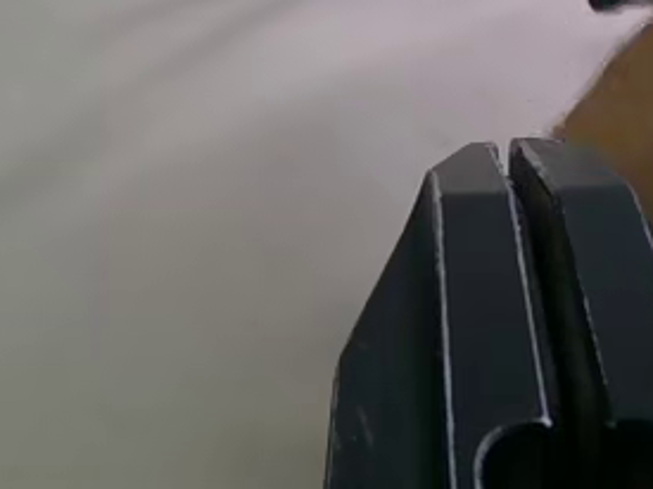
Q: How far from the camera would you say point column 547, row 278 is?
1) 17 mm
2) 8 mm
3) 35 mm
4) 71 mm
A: 4
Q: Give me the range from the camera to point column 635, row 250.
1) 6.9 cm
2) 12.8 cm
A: 1
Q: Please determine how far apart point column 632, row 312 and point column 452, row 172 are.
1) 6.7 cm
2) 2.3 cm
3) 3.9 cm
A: 2
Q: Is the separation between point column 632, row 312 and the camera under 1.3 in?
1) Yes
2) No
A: 2
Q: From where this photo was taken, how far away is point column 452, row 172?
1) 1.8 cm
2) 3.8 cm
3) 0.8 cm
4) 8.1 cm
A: 4
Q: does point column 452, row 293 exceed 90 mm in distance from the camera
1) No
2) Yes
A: 1
